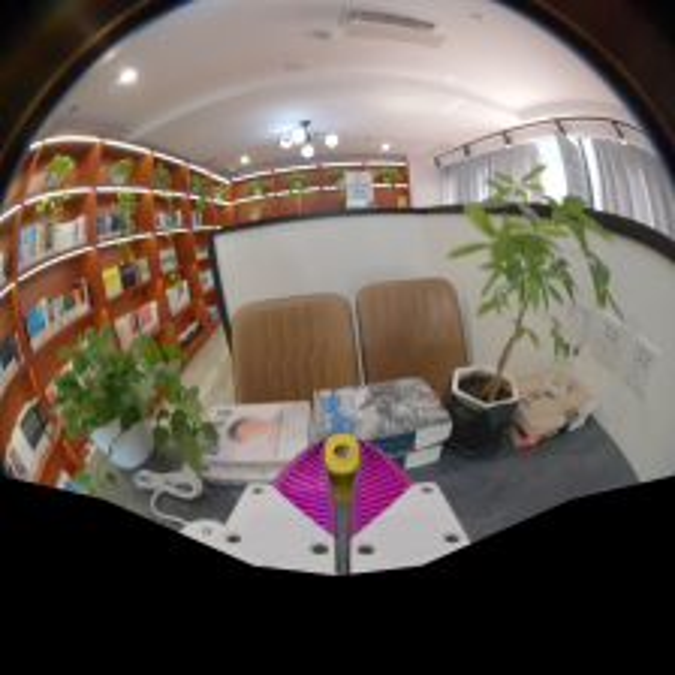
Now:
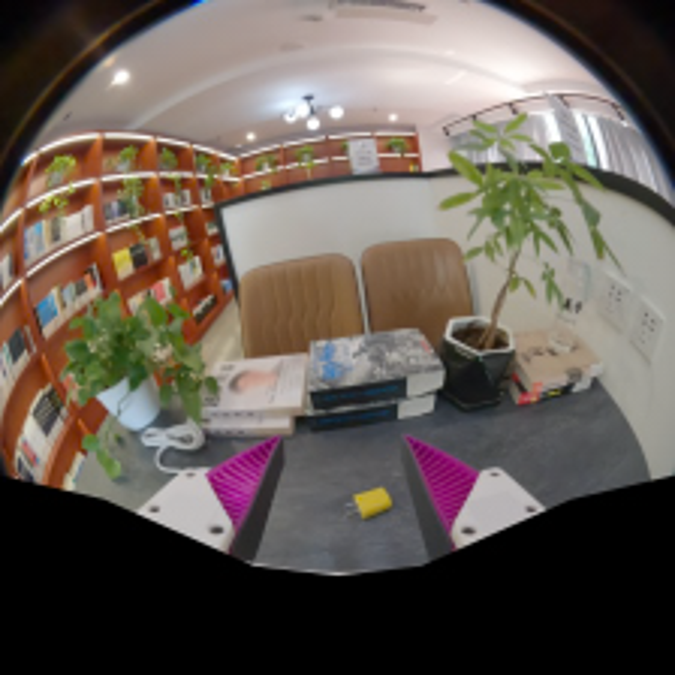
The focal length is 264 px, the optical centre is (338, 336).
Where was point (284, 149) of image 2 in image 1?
[276, 175]
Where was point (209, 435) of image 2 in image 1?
[208, 483]
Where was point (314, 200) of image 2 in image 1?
[309, 233]
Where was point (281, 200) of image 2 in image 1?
[275, 232]
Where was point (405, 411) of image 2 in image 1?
[412, 461]
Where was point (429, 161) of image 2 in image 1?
[419, 193]
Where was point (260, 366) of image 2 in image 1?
[260, 413]
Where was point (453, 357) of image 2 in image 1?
[461, 409]
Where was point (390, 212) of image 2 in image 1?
[383, 248]
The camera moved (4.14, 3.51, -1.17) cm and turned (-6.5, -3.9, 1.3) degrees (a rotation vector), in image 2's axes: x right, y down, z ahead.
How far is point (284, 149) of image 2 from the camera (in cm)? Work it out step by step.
Match in image 1: (276, 175)
Lens distortion: too large to triangulate
Estimated depth ≈ 364.6 cm
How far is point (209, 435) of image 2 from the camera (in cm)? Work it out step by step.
Match in image 1: (208, 483)
Lens distortion: too large to triangulate
Estimated depth ≈ 41.9 cm
